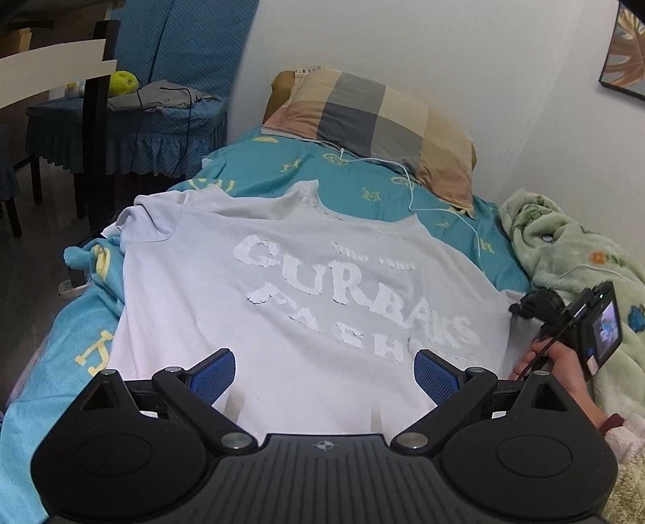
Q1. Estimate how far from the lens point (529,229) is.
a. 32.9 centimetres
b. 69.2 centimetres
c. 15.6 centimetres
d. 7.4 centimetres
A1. b

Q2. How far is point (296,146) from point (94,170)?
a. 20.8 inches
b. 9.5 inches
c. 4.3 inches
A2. a

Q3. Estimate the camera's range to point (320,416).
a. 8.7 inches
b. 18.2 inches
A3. a

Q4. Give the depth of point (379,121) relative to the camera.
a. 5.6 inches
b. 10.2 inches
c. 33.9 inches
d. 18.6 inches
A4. c

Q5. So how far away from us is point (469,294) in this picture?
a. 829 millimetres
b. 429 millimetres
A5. b

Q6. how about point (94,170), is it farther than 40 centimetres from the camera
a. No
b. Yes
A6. b

